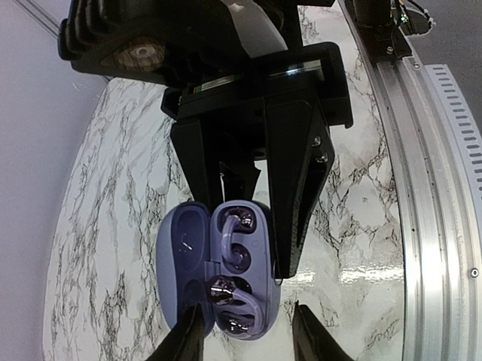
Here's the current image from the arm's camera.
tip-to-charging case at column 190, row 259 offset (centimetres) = left by 2.4 / up by 1.7 / forward by 1.7
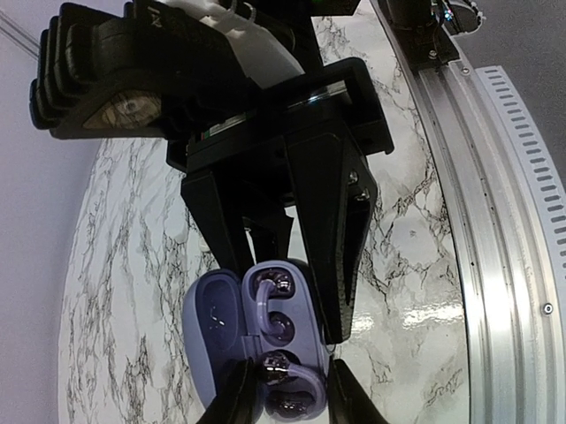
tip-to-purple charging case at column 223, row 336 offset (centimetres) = left by 2.4 / up by 0.8 / forward by 0.9
